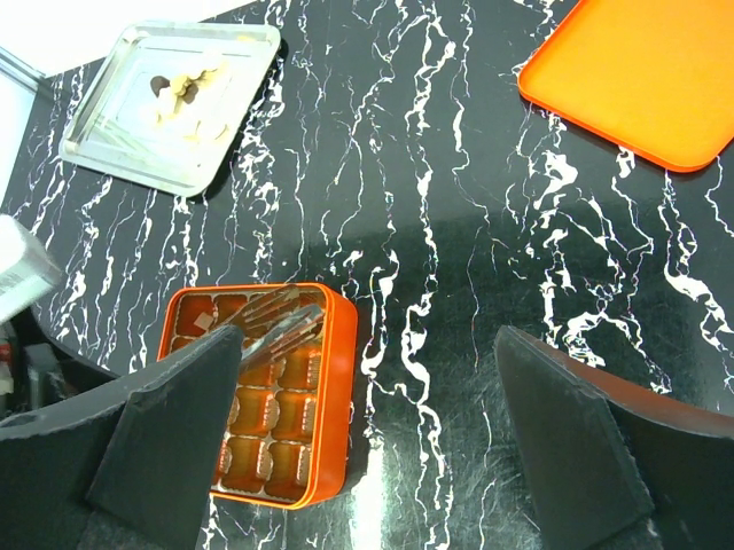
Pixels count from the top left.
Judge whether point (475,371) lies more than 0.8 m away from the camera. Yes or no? No
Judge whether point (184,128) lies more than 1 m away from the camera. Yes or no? No
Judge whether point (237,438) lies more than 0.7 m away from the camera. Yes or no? No
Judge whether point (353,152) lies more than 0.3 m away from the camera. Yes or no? Yes
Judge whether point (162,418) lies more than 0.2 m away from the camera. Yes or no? No
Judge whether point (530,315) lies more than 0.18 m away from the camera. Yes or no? Yes
